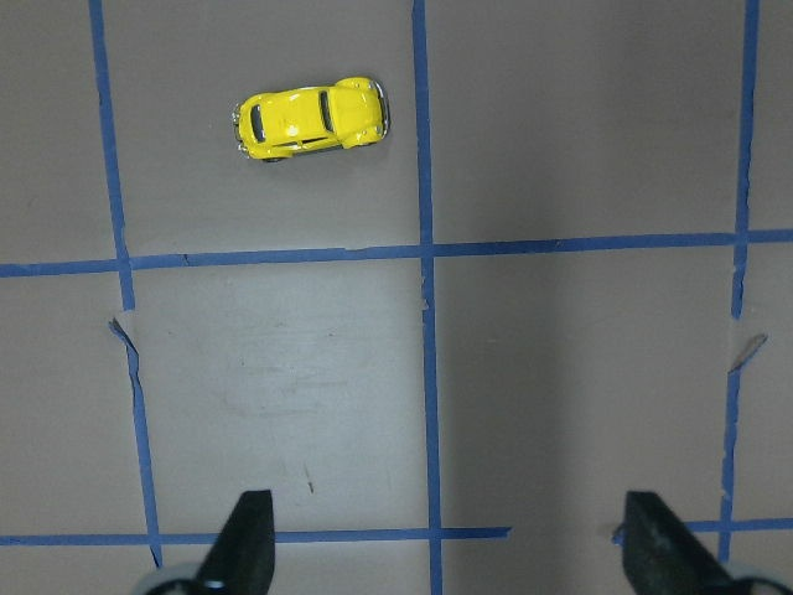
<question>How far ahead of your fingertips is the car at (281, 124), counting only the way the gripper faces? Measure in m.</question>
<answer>approx. 0.261 m</answer>
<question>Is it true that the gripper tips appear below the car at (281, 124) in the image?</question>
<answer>yes</answer>
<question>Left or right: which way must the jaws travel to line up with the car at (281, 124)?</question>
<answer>left</answer>
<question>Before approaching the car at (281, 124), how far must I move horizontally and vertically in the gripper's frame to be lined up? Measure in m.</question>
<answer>left by 0.096 m / up by 0.154 m</answer>
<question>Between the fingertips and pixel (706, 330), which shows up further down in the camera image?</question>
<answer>the fingertips</answer>
